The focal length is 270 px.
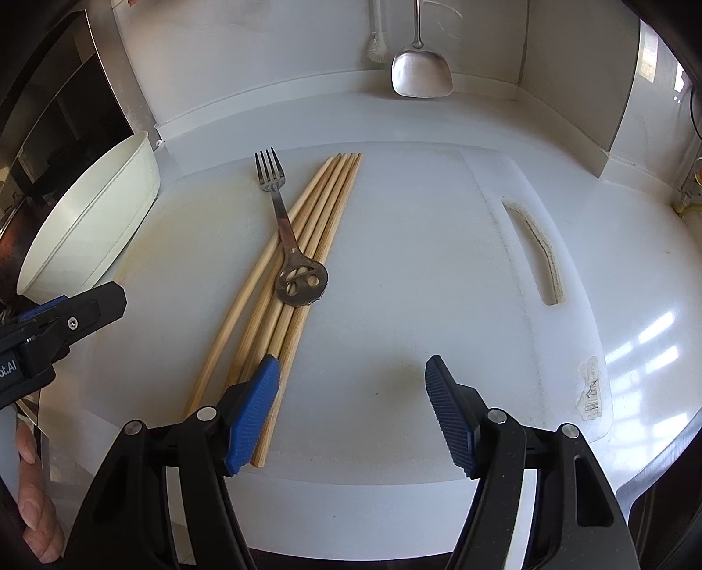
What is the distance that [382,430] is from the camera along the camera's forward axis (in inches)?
4.44

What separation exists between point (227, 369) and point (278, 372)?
0.038m

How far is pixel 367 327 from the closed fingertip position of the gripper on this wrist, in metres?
0.025

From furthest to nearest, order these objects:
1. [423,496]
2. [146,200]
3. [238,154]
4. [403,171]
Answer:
1. [238,154]
2. [146,200]
3. [403,171]
4. [423,496]

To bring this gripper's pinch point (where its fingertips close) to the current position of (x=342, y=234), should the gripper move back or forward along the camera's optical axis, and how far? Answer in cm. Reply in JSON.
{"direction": "forward", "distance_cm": 4.3}

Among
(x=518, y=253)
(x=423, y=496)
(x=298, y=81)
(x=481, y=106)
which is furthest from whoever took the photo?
(x=298, y=81)

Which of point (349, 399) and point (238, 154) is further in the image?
point (238, 154)

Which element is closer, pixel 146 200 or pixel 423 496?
pixel 423 496

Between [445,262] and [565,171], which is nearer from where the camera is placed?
[445,262]

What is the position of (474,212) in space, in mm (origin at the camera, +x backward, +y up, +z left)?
(-175, 63, -88)

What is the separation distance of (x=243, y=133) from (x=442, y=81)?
30.9 cm

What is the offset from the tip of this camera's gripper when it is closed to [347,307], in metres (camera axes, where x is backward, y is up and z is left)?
(-0.017, 0.032, 0.004)

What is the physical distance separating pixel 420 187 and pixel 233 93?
442mm

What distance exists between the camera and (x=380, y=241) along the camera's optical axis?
16.7 centimetres

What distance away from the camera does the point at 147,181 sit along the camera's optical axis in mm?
225

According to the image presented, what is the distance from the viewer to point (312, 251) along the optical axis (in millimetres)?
160

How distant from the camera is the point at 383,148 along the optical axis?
227 millimetres

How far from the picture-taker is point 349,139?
0.846ft

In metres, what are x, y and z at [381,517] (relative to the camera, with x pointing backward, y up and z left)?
(-0.093, -0.099, -0.013)

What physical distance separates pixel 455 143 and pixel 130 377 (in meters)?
0.366

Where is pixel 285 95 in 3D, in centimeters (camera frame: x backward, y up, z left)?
(-37.2, 36.7, 12.1)

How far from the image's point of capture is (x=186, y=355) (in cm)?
13.9

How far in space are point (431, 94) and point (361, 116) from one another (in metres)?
0.134

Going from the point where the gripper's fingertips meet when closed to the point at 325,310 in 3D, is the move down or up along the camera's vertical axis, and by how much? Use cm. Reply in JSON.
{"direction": "up", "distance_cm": 3.0}

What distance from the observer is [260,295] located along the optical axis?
0.487 feet

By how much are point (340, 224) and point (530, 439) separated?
0.161 metres

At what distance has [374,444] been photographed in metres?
0.110
